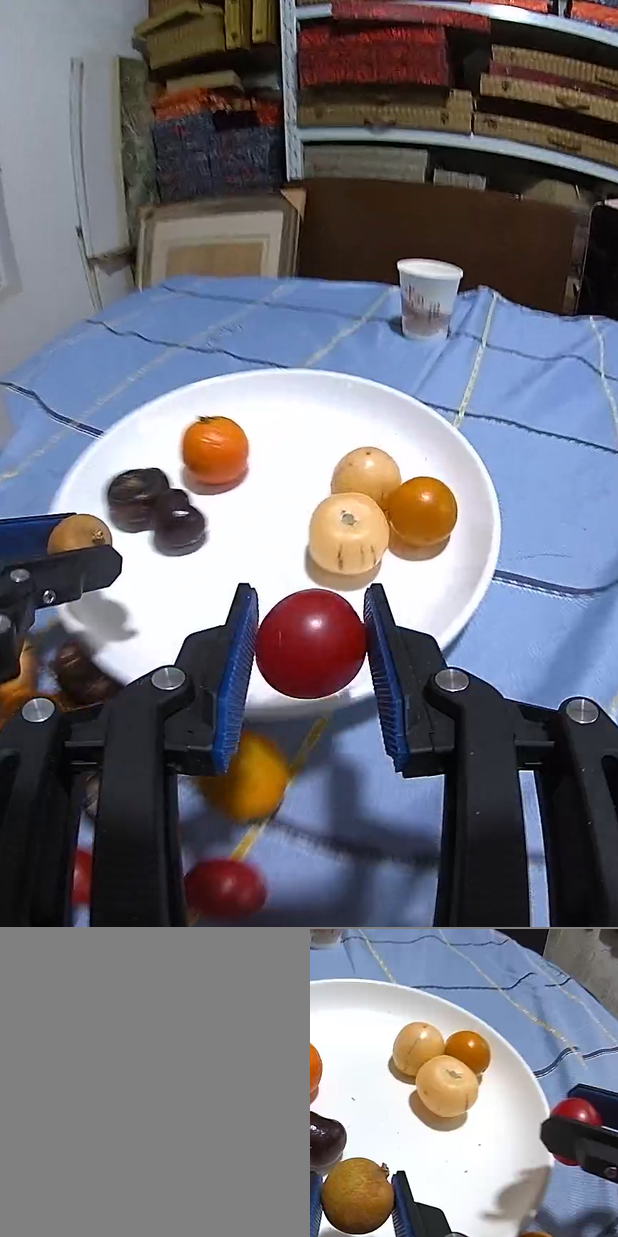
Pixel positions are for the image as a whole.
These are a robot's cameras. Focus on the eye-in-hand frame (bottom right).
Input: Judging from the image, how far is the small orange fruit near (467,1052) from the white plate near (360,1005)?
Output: 110 mm or so.
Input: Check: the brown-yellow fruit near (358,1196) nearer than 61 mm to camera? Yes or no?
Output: no
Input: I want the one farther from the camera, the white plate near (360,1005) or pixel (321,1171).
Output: Farther: the white plate near (360,1005)
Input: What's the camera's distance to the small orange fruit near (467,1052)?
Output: 241 mm.
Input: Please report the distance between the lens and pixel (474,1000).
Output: 397 mm or so.
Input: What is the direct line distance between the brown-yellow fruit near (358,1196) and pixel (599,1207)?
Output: Best guess: 200 mm.
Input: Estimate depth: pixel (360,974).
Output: Estimated at 371 mm.
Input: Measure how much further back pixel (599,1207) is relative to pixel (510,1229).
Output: 68 mm farther.
